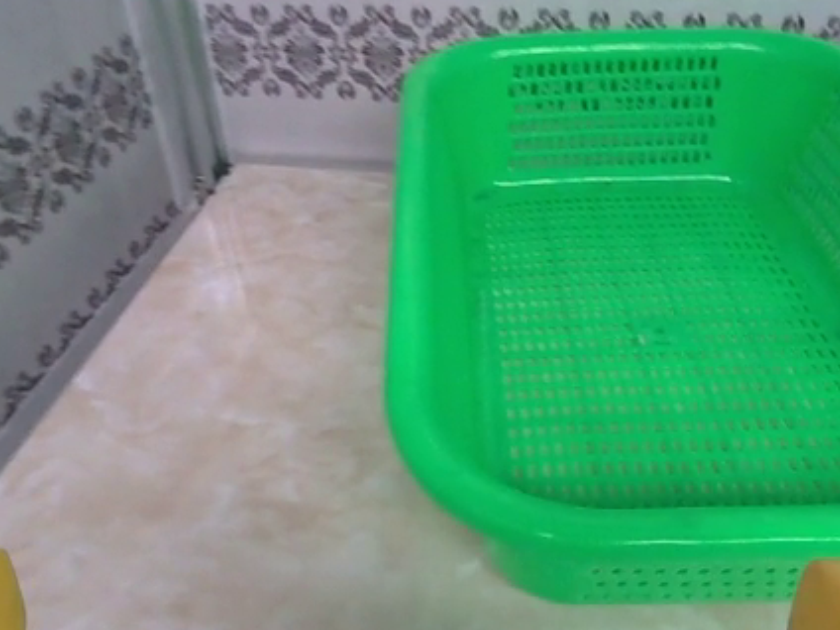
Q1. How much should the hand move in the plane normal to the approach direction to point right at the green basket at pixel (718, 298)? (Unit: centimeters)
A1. 17.2 centimeters right and 11.0 centimeters down

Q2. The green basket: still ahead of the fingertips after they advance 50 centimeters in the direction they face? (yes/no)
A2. no

